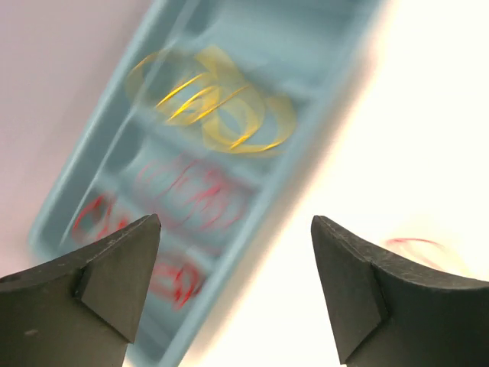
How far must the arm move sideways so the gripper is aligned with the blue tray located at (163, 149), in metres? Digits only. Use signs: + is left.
0.120
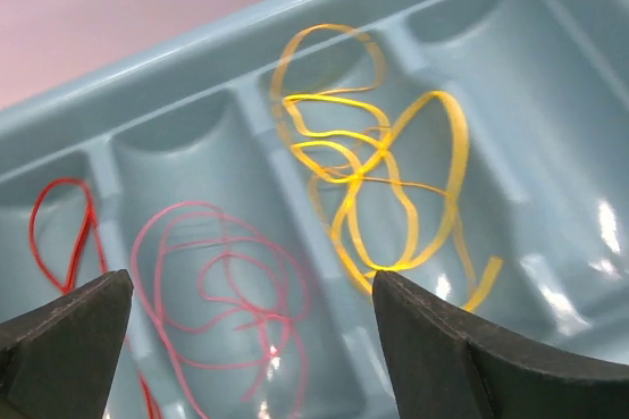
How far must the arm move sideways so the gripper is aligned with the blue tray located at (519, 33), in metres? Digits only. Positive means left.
-0.208
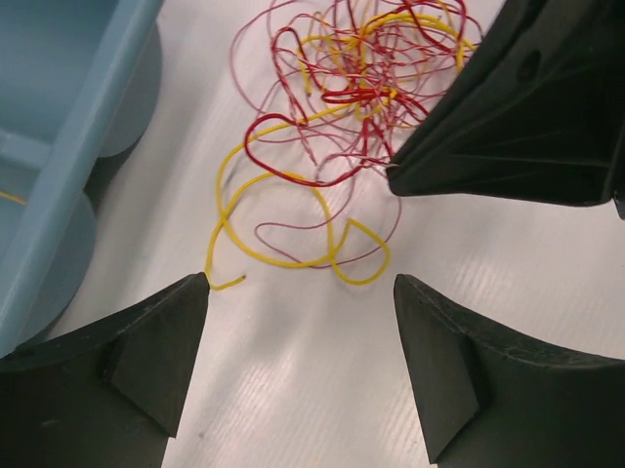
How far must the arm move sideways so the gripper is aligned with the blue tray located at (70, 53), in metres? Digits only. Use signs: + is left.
0.169
